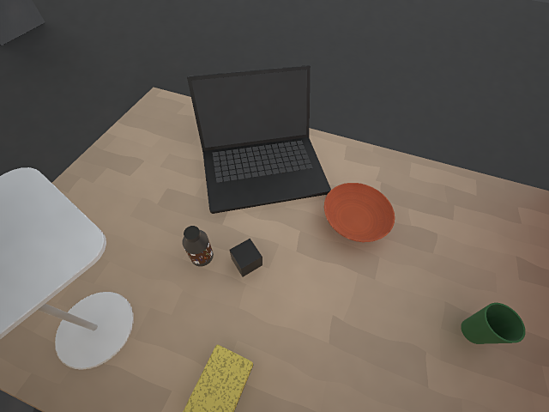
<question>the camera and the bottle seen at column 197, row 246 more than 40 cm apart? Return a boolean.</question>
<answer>true</answer>
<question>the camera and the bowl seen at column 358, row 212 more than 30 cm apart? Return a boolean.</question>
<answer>true</answer>
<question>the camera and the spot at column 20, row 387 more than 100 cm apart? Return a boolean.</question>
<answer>false</answer>
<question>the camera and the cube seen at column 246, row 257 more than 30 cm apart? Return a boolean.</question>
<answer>true</answer>
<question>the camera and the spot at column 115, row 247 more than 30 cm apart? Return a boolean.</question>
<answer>true</answer>
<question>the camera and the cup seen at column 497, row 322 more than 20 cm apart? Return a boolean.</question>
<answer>true</answer>
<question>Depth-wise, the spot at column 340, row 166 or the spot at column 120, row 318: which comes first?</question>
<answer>the spot at column 120, row 318</answer>
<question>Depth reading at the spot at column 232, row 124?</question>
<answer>76.0 cm</answer>
